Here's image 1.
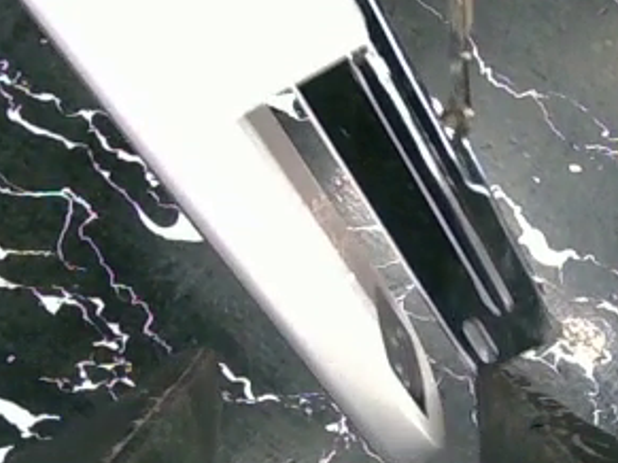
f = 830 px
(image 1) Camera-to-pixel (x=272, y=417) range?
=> Seen from the camera, pixel (x=272, y=417) lies at a depth of 272 mm.
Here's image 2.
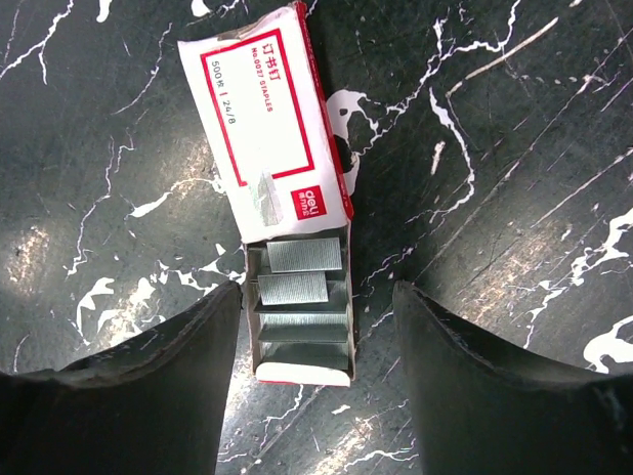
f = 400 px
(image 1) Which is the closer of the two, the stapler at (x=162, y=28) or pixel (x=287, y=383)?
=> Of the stapler at (x=162, y=28) and pixel (x=287, y=383), the camera is closer to the stapler at (x=162, y=28).
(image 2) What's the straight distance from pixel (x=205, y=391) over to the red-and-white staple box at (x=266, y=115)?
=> The direct distance between pixel (x=205, y=391) and the red-and-white staple box at (x=266, y=115) works out to 82 mm.
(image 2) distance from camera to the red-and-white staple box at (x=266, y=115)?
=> The red-and-white staple box at (x=266, y=115) has a depth from the camera of 126 mm.
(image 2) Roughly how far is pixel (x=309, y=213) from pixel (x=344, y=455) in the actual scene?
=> Pixel (x=309, y=213) and pixel (x=344, y=455) sit about 121 mm from each other.
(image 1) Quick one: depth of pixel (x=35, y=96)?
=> From the lens, pixel (x=35, y=96) is about 264 mm away.
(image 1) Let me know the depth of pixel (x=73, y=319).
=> The distance from the camera to pixel (x=73, y=319) is 263 mm.
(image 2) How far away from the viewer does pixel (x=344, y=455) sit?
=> The picture puts pixel (x=344, y=455) at a depth of 184 mm.
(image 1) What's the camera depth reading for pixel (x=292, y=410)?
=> The camera sees pixel (x=292, y=410) at a depth of 273 mm.
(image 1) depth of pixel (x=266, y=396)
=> The distance from the camera to pixel (x=266, y=396) is 271 mm.
